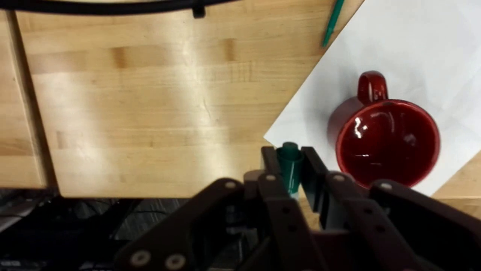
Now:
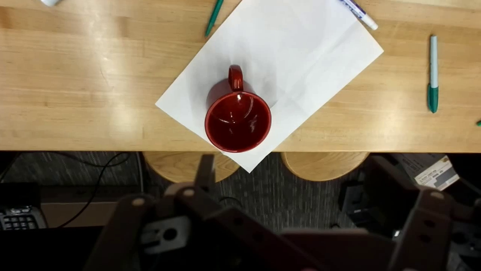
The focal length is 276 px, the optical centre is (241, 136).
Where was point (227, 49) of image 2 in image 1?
[353, 59]
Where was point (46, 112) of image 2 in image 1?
[151, 153]
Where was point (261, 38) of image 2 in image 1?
[400, 37]
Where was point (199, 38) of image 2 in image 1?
[315, 51]
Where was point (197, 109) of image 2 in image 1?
[317, 139]
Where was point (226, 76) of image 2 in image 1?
[353, 94]
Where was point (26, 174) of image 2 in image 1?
[137, 233]
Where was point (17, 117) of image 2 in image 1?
[125, 160]
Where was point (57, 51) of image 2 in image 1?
[164, 86]
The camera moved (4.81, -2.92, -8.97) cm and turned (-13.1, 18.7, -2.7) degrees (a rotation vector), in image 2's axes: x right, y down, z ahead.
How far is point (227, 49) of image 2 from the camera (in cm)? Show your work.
In image 1: (353, 59)
Lens distortion: small
Without the rotation = (353, 59) rotated by (13.1, -18.7, 2.7) degrees = (267, -2)
Shift in y = -2 - 49 = -51 px
Pixels from centre = -2 - 136 = -138 px
Depth = (focal length × move down - pixels from centre × move ahead) / shift = (276 × (-2.92) - (-138) × (-8.97)) / (-51) = (-805.92 - 1237.86) / (-51) = -2043.78 / (-51) = 40.1 cm
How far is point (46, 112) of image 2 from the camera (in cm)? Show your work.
In image 1: (151, 153)
Lens distortion: small
Without the rotation = (151, 153) rotated by (13.1, -18.7, 2.7) degrees = (33, 78)
Shift in y = 78 - 112 = -34 px
Pixels from centre = 78 - 136 = -58 px
Depth = (focal length × move down - pixels from centre × move ahead) / shift = (276 × (-2.92) - (-58) × (-8.97)) / (-34) = (-805.92 - 520.26) / (-34) = -1326.18 / (-34) = 39.0 cm
